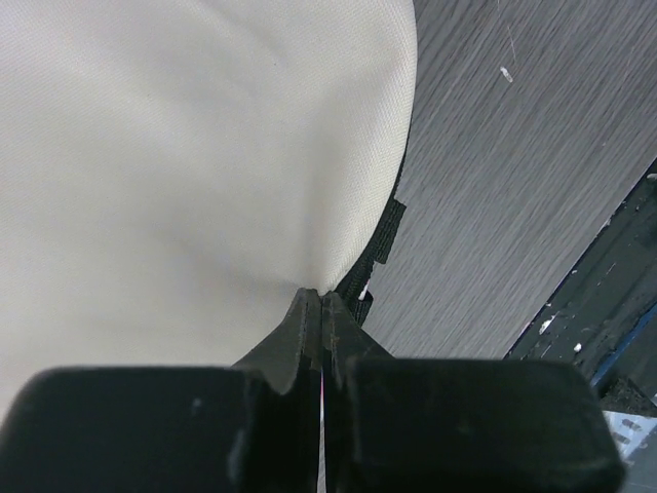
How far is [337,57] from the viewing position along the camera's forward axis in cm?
15.5

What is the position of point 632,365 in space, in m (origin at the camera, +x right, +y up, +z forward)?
(0.184, -0.071, 0.242)

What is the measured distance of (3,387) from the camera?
0.616ft

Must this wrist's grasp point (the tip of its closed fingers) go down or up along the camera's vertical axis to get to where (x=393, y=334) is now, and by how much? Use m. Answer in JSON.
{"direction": "down", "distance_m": 0.028}

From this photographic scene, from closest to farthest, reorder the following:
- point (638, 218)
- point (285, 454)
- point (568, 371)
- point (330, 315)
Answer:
1. point (568, 371)
2. point (285, 454)
3. point (330, 315)
4. point (638, 218)

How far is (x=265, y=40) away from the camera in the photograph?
15.7cm

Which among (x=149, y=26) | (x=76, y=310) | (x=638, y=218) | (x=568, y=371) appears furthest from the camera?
(x=638, y=218)

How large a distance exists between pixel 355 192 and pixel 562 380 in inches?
4.72

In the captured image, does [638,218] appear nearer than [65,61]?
No

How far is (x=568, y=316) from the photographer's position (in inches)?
8.97

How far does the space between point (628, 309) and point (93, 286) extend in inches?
11.23

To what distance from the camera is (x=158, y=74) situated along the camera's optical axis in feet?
0.517

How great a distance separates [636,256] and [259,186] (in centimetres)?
21.0

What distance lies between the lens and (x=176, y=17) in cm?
15.3

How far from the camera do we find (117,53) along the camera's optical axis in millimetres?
154

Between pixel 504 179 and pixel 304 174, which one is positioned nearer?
pixel 304 174

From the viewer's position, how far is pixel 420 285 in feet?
0.686

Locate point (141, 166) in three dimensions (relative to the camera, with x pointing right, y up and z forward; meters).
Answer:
(-0.079, 0.034, 0.167)

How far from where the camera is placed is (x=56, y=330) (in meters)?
0.183

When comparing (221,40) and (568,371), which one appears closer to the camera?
(568,371)

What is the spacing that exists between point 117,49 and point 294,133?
0.244 feet

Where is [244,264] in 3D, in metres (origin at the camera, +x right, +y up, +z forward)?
(-0.038, -0.007, 0.181)

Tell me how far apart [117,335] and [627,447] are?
318 mm

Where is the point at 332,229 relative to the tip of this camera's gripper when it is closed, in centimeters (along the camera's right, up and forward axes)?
(0.4, 2.5, 0.4)

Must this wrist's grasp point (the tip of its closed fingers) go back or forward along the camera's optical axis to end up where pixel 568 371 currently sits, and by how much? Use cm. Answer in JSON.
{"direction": "back", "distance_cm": 11.5}

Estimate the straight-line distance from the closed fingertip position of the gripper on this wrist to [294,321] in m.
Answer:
0.043

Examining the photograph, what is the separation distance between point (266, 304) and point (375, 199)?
0.072m
